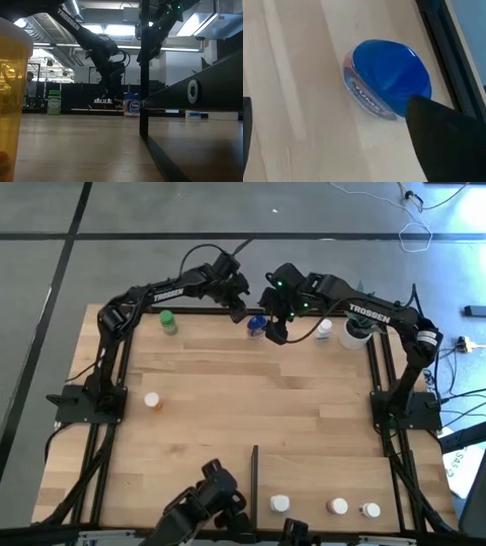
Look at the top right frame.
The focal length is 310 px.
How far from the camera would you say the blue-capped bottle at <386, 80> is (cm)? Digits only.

21.7

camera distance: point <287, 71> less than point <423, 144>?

no

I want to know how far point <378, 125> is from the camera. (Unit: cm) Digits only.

30.7

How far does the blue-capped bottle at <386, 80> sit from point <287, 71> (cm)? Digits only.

11.9

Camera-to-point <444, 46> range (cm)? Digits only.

32.3

